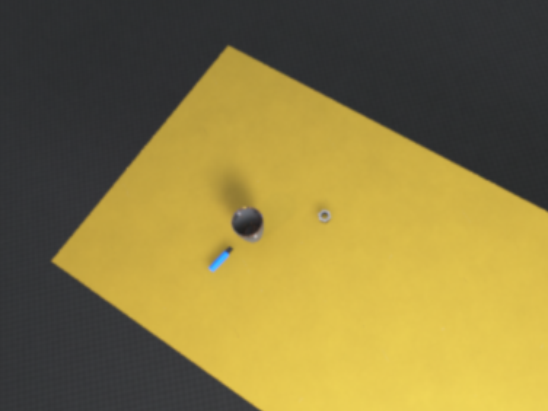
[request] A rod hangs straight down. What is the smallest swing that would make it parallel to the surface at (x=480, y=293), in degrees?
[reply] 90
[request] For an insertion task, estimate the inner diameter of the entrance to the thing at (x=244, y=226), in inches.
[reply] 2
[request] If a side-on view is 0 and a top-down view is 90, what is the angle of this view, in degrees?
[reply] 67
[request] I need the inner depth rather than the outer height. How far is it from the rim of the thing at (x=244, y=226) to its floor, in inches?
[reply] 2
